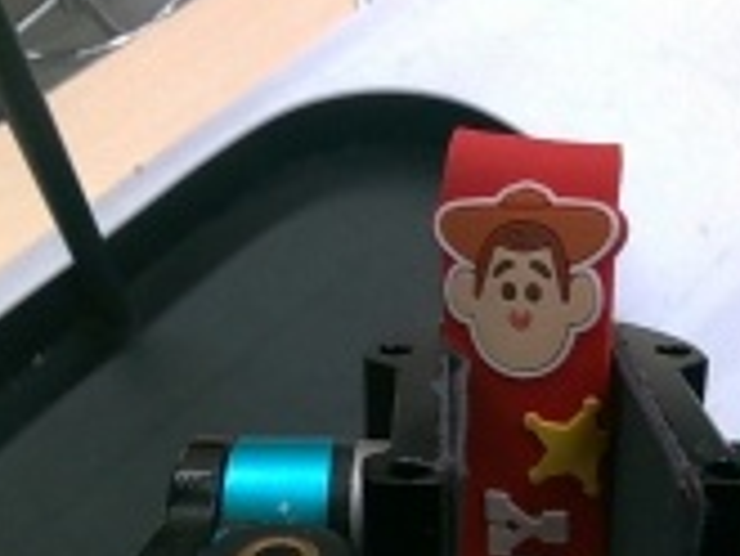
depth at the surface at (96, 419)	34.5 centimetres
farther from camera (the surface at (91, 499) vs the surface at (634, 11))	the surface at (634, 11)
camera depth of the surface at (74, 118)	46.2 centimetres
the surface at (74, 150) z-depth	45.0 centimetres
the surface at (74, 150)–the surface at (96, 419) distance	15.3 centimetres
